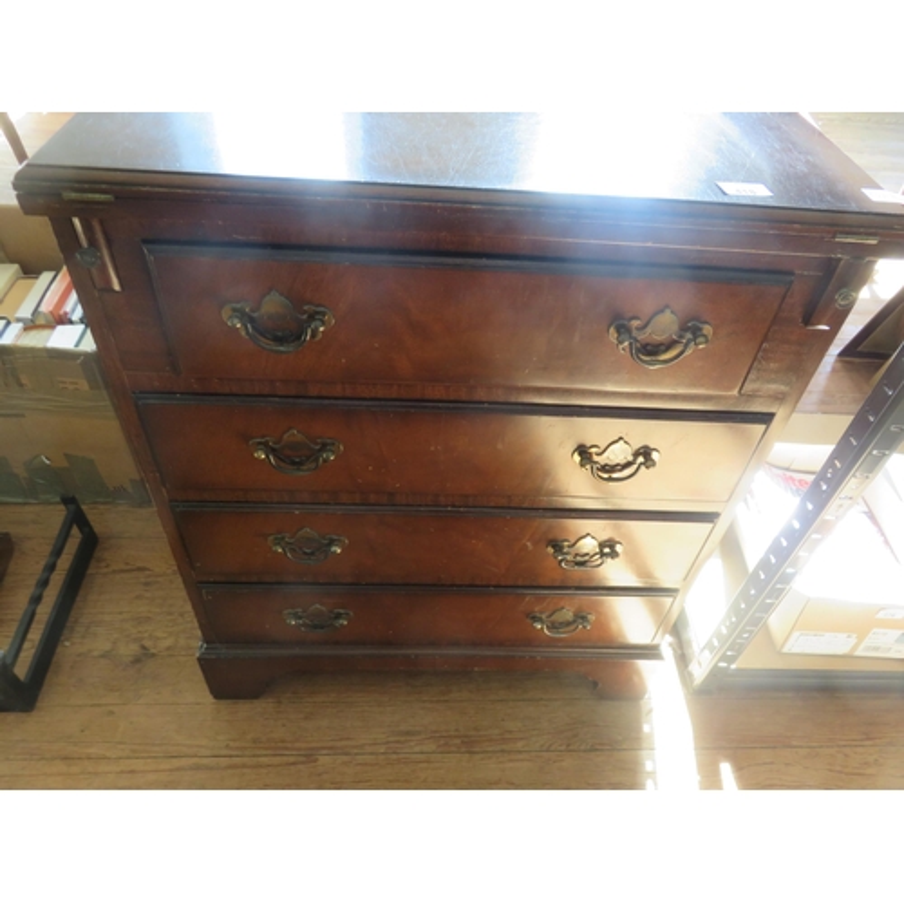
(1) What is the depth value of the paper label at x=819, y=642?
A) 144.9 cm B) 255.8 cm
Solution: A) 144.9 cm
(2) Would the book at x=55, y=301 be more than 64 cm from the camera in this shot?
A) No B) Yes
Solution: B) Yes
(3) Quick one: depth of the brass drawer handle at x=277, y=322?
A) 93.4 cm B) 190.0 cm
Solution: A) 93.4 cm
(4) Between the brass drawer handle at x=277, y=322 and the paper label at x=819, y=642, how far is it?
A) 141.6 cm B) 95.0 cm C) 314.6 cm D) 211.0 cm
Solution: B) 95.0 cm
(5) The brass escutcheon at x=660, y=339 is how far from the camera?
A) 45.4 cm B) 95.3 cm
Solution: B) 95.3 cm
